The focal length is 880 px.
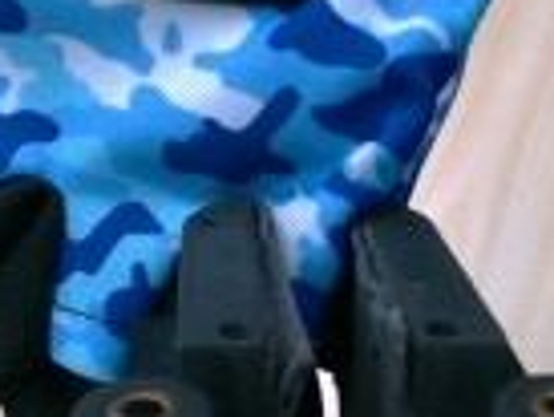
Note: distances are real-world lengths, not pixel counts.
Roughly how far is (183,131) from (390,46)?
0.02m

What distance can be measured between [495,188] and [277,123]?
0.18 m

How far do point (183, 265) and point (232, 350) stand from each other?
0.01 m

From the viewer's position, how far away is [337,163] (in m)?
0.10

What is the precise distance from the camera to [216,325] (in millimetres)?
75

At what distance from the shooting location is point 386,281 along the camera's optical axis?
3.37 inches

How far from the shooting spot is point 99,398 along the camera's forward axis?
68mm

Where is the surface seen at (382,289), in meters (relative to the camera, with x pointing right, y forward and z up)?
(0.010, 0.086, -0.008)

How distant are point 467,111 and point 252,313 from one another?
0.739 ft

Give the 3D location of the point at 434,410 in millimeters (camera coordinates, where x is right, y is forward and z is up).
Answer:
(13, 76, -17)

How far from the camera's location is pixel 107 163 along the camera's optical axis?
9.9 centimetres

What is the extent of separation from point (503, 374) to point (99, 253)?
48mm

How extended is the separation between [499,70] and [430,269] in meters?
0.23

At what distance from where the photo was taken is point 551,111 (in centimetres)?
28.2

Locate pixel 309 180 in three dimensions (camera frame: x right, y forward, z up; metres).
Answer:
(0.003, 0.099, 0.003)

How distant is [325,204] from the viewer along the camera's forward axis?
0.10 metres

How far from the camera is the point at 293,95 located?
94 mm

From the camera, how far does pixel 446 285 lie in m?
0.08
